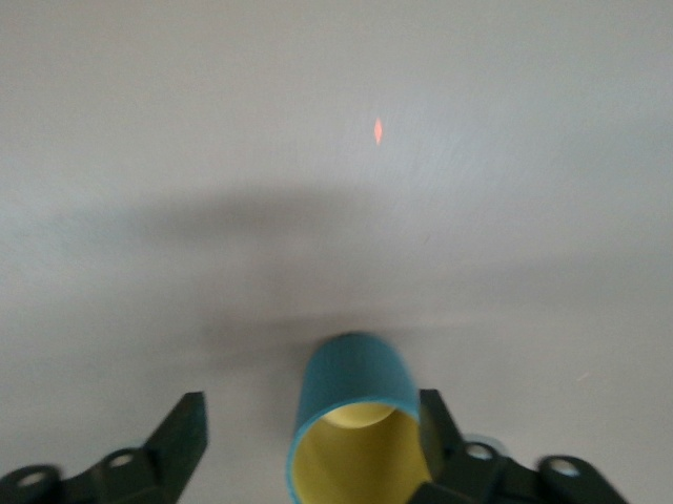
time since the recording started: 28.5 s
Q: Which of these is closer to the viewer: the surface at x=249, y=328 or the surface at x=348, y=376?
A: the surface at x=348, y=376
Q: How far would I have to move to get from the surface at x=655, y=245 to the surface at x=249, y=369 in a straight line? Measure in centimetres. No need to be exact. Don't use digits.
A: twenty-eight centimetres
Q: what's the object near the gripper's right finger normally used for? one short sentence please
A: it looks like a cup, which is normally used for holding drinks.
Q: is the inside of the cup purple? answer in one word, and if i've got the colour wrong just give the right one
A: yellow
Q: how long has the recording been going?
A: 28.5 seconds
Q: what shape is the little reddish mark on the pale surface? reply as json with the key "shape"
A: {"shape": "diamond"}
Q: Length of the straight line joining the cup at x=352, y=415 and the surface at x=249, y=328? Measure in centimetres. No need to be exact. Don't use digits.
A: ten centimetres
